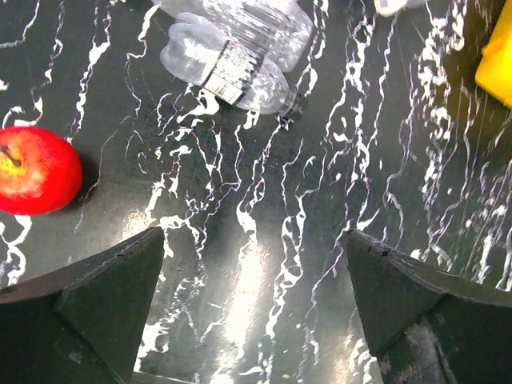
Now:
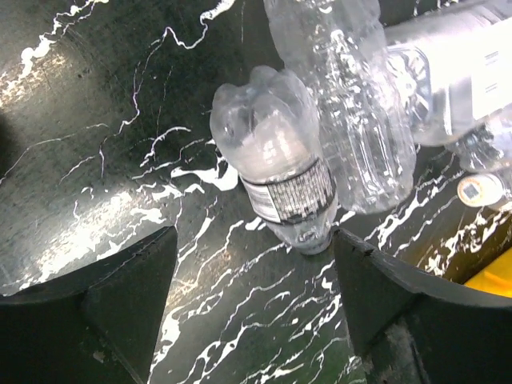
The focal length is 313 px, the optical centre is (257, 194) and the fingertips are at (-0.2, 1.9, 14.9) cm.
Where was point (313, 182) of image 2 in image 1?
[235, 53]
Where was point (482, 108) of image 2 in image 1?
out of view
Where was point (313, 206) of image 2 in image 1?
[248, 66]
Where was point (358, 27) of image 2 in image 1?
out of view
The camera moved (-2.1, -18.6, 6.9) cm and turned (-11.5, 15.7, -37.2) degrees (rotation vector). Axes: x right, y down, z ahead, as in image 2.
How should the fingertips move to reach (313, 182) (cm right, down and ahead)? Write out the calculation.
Same point in image 1: (235, 53)
Lens distortion: small
Corrected for the turn = (235, 53) rotated by (11.5, -15.7, 37.2) degrees = (270, -41)
Parallax in y = -41 − 182 = -223 px
Pixels from centre = -41 − 194 = -235 px
Depth = (focal length × move down − pixels from centre × move ahead) ÷ parallax = (313 × (-18.6) − (-235) × 6.9) ÷ (-223) = (-5821.8 − (-1621.5)) ÷ (-223) = -4200.3 ÷ (-223) = 18.8 cm
Right of the camera = (x − centre x) × depth ÷ focal length = (313 − 257) × 18.8 ÷ 313 = 3.4 cm
Down from the camera = (y − centre y) × depth ÷ focal length = (182 − 194) × 18.8 ÷ 313 = -0.7 cm
From the fingertips = (right, down, depth) − fingertips = (3.4, -0.7, 18.8) − (-0.2, 1.9, 14.9) = (3.6, -2.6, 3.9) cm
Between the fingers? no
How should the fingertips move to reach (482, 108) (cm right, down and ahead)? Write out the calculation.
Same point in image 1: out of view, so can't triangulate
Estimated depth ≈ 19.6 cm
Right of the camera ≈ 14.3 cm
Down from the camera ≈ -5.5 cm
From the fingertips = (right, down, depth) − fingertips = (14.3, -5.5, 19.6) − (-0.2, 1.9, 14.9) = (14.5, -7.4, 4.7) cm
Between the fingers? no
